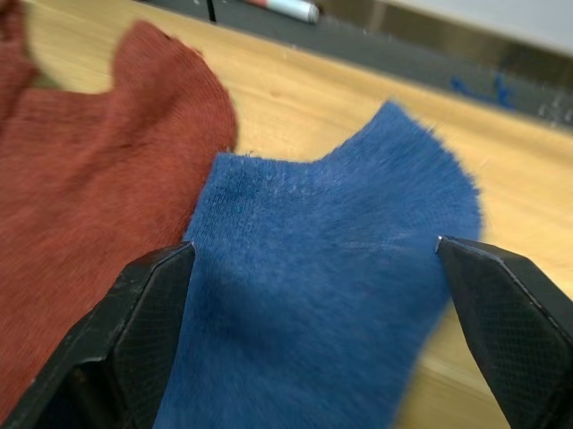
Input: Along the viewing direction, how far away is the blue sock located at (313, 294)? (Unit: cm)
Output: It's about 10.2 cm away.
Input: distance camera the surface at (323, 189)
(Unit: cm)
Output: Depth: 11.5 cm.
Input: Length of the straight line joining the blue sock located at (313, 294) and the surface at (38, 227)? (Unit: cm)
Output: They're about 9.9 cm apart.
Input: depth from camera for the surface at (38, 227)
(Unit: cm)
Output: I'd say 12.0 cm.
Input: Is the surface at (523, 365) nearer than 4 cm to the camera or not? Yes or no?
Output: No
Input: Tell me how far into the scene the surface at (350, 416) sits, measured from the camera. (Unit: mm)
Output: Approximately 90 mm.
